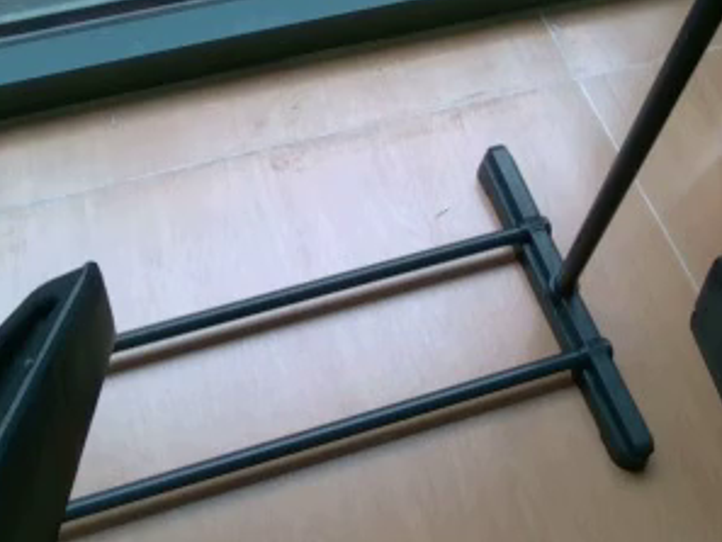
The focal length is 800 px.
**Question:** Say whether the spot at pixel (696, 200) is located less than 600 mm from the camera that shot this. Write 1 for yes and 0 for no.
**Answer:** 0

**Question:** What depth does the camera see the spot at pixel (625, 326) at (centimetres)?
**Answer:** Close to 89.3 cm.

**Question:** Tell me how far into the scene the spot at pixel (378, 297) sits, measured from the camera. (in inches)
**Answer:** 35.6 in from the camera.

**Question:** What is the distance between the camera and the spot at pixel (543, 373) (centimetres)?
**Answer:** 83.8 cm, roughly.

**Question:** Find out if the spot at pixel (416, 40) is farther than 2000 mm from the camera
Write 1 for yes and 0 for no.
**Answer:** 0

